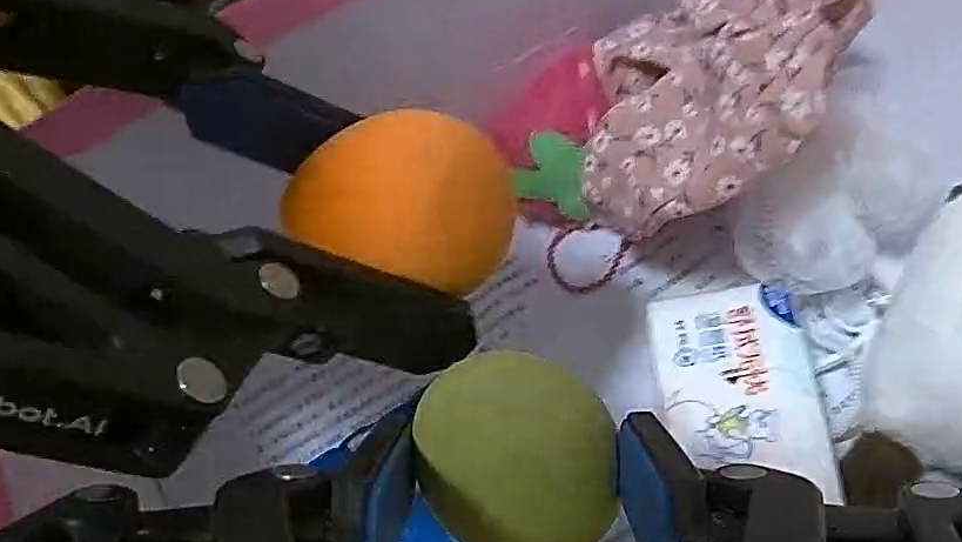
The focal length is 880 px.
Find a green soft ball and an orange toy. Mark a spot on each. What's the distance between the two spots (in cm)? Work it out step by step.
Green soft ball: pixel (515, 446), depth ~ 14.6 cm
Orange toy: pixel (410, 192), depth ~ 15.6 cm
Difference across the image ~ 4.7 cm
Depth difference = 15.6 - 14.6 = 1.0 cm
Distance = sqrt(difference across the image**2 + depth difference**2) = sqrt(4.7**2 + 1.0**2) = 4.8 cm
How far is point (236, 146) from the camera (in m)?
0.173
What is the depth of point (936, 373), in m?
0.194
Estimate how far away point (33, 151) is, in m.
0.110
